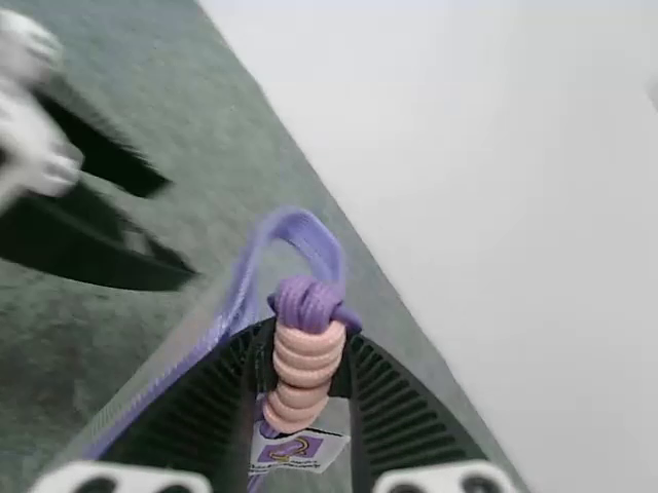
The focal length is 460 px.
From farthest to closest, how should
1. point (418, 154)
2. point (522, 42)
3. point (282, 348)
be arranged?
point (418, 154), point (522, 42), point (282, 348)

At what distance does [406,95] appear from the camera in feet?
1.702

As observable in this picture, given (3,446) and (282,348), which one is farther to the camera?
(3,446)

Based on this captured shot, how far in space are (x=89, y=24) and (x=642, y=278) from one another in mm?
615

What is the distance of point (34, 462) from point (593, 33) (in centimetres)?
55.1

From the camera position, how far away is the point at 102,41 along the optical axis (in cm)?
46.8

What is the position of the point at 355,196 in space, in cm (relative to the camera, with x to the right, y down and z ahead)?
(2.1, -6.5, 58.9)

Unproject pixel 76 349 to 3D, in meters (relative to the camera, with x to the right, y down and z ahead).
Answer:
(-0.178, 0.070, 0.316)

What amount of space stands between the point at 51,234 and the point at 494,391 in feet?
1.808

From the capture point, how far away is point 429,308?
1.927ft

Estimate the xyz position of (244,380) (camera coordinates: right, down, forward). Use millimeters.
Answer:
(-21, 29, 101)

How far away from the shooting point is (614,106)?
0.440m

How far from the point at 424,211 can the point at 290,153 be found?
18.3 cm

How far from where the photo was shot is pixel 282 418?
0.122 metres

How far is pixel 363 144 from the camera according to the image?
560 mm

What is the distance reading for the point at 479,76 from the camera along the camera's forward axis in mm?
480

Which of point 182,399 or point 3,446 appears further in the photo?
point 3,446

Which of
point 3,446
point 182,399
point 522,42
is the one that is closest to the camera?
point 182,399

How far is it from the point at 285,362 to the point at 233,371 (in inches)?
0.55

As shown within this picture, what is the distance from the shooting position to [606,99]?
1.446 ft

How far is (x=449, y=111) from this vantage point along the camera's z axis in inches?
19.80

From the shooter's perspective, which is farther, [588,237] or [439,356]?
[439,356]

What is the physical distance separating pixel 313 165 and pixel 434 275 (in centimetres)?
21.0
